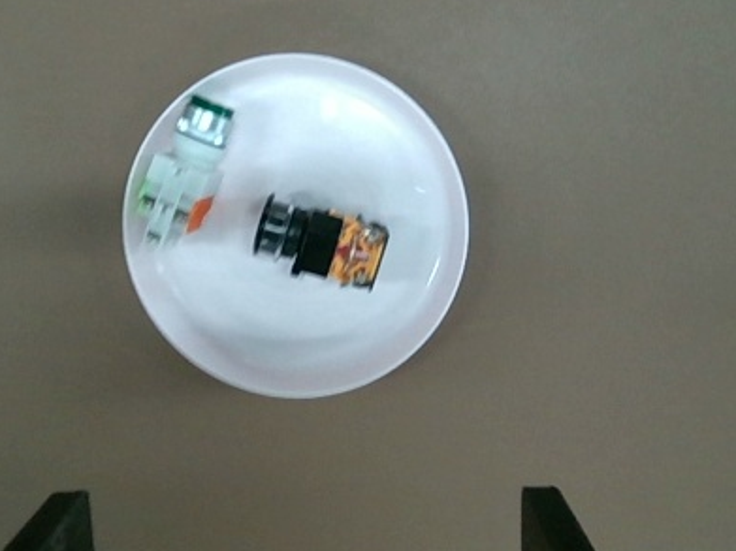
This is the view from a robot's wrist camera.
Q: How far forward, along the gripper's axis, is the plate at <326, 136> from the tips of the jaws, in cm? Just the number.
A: 23.9
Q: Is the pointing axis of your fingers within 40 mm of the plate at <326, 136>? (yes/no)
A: no
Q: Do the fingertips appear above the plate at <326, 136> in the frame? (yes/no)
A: no
